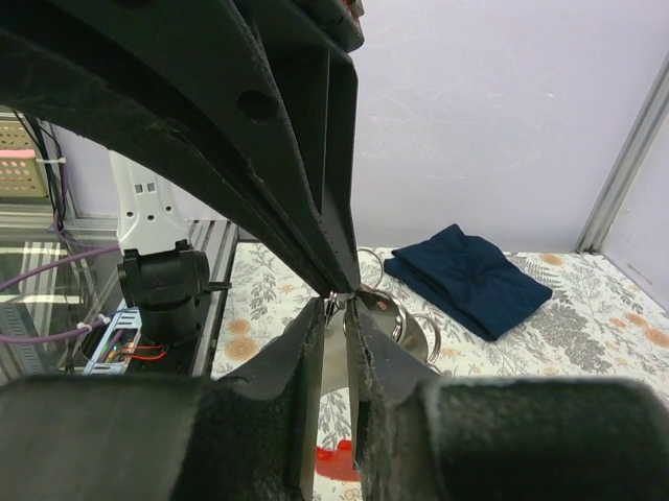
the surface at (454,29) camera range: 0.62 m
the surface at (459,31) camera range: 0.63 m
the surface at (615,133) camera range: 0.74 m
